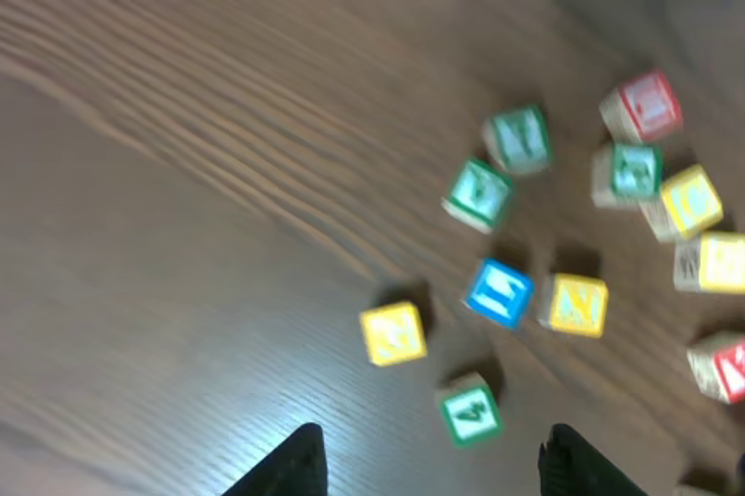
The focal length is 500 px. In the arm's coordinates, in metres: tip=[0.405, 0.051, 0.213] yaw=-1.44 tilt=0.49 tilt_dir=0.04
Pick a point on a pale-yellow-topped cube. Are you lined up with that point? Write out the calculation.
Pale-yellow-topped cube: pixel (690, 197)
Going straight down, the gripper lands at: (409, 347)
Offset right in the picture: about 0.163 m
Offset up in the picture: about 0.089 m
Picture right, in the arm's axes = (cos(yaw), sin(yaw)) = (cos(-1.44), sin(-1.44)) = (0.130, -0.991)
Picture up, in the arm's axes = (-sin(yaw), cos(yaw)) = (0.991, 0.130)
Move = offset right * picture right + offset up * picture up = 0.163 * (0.130, -0.991) + 0.089 * (0.991, 0.130) = (0.109, -0.150) m
Target = tip + move = (0.405, 0.051) + (0.109, -0.150) = (0.514, -0.099) m
Distance to move = sqrt(0.109^2 + (-0.150)^2) = 0.185 m
Lined up (within 0.02 m)? 0.185 >= 0.02, so no
